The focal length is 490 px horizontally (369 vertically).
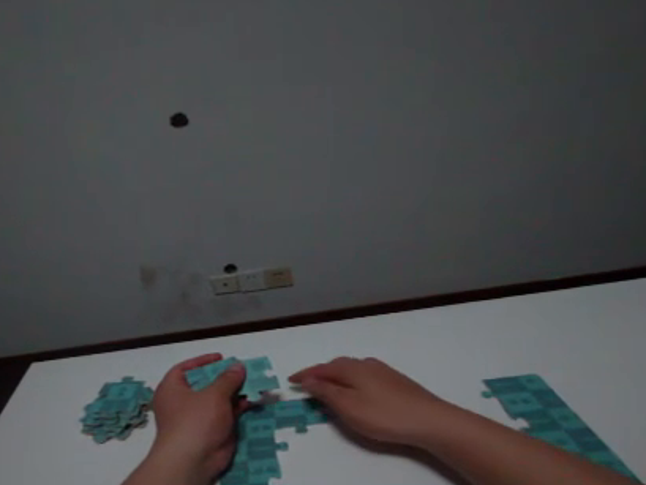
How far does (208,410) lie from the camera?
0.36 metres

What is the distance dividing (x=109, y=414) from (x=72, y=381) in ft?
0.55

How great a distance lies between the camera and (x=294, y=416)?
0.43 metres

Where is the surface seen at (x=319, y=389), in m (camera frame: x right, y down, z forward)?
(-0.001, 0.166, 0.403)

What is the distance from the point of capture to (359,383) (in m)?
0.37

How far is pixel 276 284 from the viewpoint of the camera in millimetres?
1538

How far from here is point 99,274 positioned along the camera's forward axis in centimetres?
148.8

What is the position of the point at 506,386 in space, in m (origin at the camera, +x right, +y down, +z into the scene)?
(0.171, 0.177, 0.456)

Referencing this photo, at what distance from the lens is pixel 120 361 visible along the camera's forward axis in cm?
59.2

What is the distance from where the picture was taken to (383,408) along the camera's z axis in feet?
1.14

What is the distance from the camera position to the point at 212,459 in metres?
0.34

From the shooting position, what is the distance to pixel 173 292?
152.0 centimetres

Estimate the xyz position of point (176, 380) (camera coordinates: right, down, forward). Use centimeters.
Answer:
(-13.4, 16.5, 41.4)
